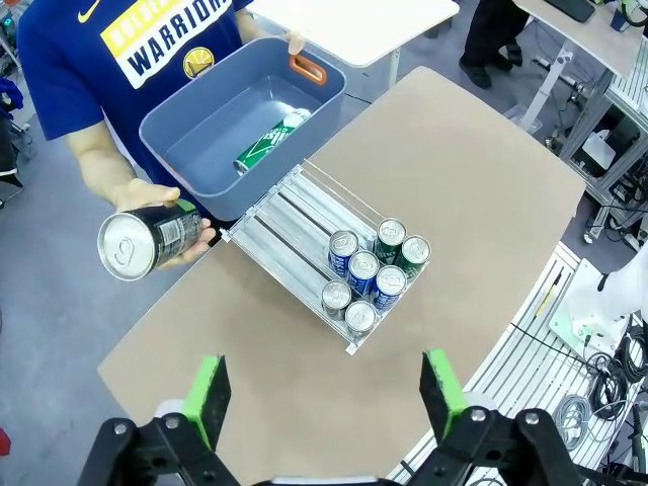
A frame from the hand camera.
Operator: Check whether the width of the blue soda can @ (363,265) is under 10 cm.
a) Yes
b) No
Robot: a)
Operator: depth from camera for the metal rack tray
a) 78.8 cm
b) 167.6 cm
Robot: a)
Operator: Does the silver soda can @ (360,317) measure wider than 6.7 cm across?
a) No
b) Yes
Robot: a)
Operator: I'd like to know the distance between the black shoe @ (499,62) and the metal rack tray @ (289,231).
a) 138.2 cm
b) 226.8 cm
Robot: b)
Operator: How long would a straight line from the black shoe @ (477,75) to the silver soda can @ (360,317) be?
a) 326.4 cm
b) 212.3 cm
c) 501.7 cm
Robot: b)
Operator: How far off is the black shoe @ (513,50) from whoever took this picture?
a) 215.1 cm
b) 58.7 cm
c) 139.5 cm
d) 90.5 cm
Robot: a)
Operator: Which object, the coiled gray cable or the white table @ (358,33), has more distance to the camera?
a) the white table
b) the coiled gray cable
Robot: a)
